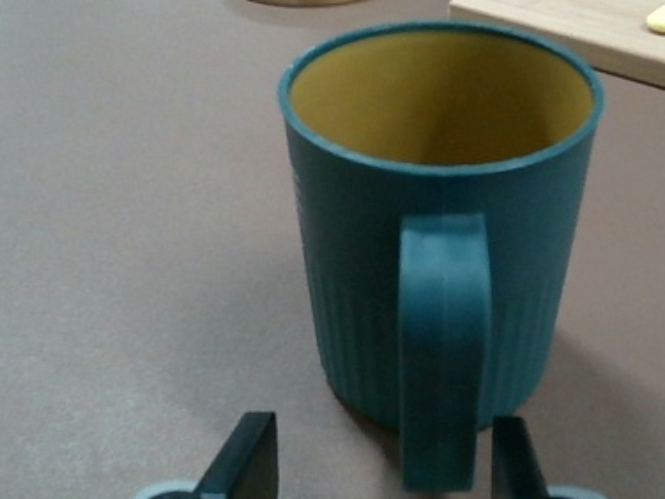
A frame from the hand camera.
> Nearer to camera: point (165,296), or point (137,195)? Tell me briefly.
Closer: point (165,296)
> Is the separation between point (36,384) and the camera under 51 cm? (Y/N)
Y
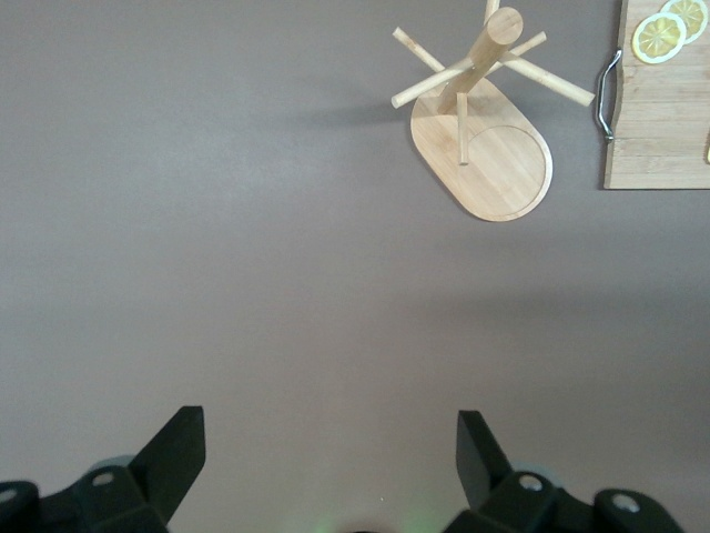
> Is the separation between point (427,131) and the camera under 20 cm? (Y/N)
N
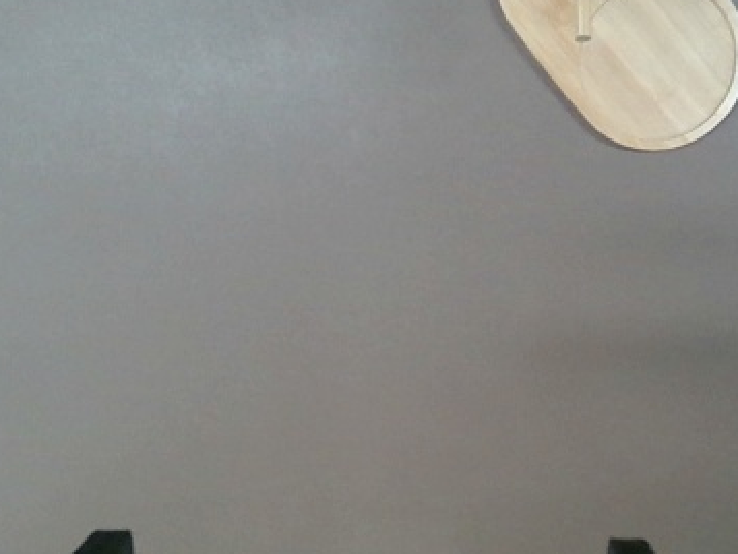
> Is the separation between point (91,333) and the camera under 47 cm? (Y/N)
N
